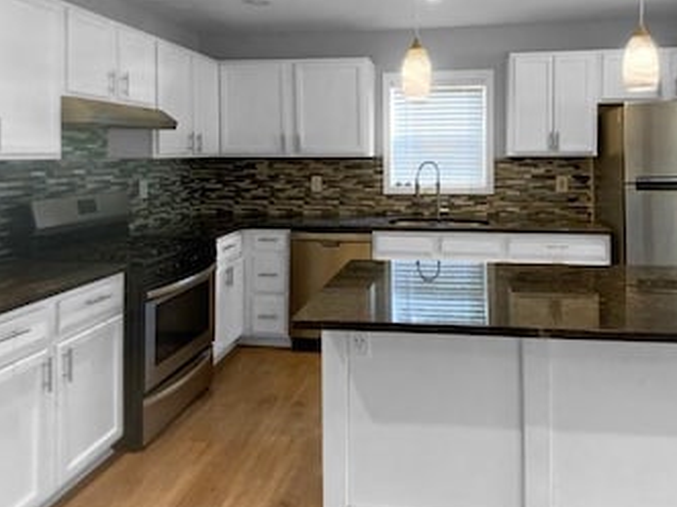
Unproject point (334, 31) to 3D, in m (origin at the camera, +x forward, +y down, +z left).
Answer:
(4.50, -1.87, 0.03)

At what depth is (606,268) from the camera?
2.47 m

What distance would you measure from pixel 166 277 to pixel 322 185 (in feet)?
6.77

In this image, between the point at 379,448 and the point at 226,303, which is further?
the point at 226,303

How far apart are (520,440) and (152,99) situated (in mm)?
2826

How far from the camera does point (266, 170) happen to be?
16.0 ft

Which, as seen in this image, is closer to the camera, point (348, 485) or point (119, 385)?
point (348, 485)

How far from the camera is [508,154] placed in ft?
13.7

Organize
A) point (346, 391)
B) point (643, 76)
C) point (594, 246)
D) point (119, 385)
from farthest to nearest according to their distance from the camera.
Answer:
point (594, 246)
point (119, 385)
point (346, 391)
point (643, 76)

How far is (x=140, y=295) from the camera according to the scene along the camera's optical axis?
2806 mm

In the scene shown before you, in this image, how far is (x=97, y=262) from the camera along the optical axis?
2.85 m

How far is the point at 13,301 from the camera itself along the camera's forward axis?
2.13 m

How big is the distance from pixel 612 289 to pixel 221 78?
3.49 meters

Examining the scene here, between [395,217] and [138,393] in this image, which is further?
[395,217]

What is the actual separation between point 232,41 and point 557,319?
3981 millimetres

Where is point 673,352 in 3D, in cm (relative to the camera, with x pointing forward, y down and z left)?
(189, 33, -114)

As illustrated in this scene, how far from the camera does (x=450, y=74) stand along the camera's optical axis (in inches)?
170

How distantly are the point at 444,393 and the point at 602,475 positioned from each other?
1.98ft

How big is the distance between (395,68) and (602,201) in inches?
75.7

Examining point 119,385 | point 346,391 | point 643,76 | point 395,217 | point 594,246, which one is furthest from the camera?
point 395,217

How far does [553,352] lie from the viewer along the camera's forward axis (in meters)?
1.97

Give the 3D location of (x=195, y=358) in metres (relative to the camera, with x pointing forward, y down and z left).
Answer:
(3.43, 0.56, 0.79)

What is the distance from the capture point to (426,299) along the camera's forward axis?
6.64 ft
